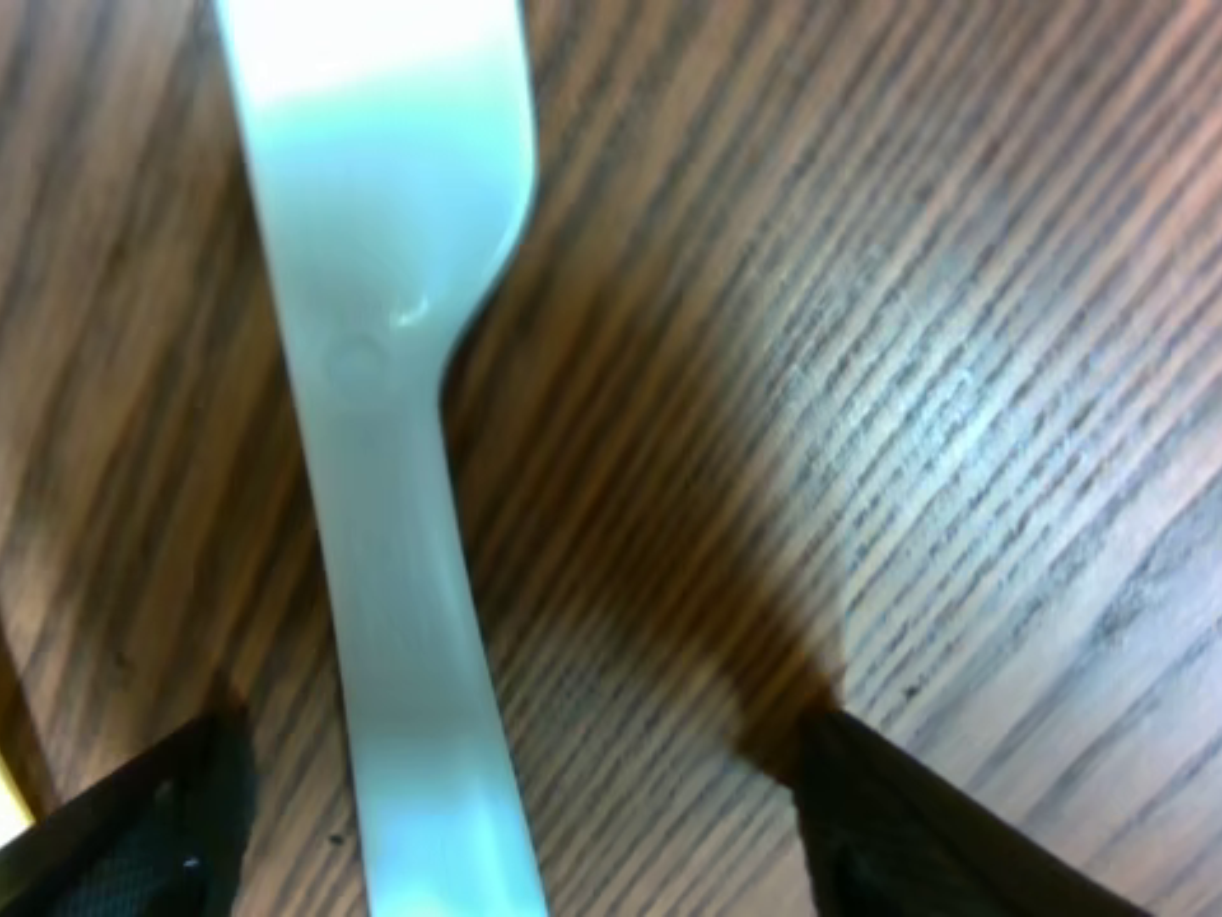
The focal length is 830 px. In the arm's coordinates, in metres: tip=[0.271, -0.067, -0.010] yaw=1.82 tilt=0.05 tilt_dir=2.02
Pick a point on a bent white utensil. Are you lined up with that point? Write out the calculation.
Bent white utensil: pixel (380, 85)
Where the gripper would land: (510, 758)
Gap right in the picture ≈ -0.011 m
Gap up in the picture ≈ 0.070 m
Picture right, in the arm's axes = (cos(yaw), sin(yaw)) = (cos(1.82), sin(1.82)) = (-0.247, 0.969)
Picture up, in the arm's axes = (-sin(yaw), cos(yaw)) = (-0.969, -0.247)
Move = gap right * picture right + gap up * picture up = -0.011 * (-0.247, 0.969) + 0.070 * (-0.969, -0.247) = (-0.065, -0.028) m
Goal = tip + move = (0.271, -0.067) + (-0.065, -0.028) = (0.206, -0.095) m
Length of the move = sqrt((-0.065)^2 + (-0.028)^2) = 0.071 m
Lined up (within 0.02 m)? 0.071 >= 0.02, so no
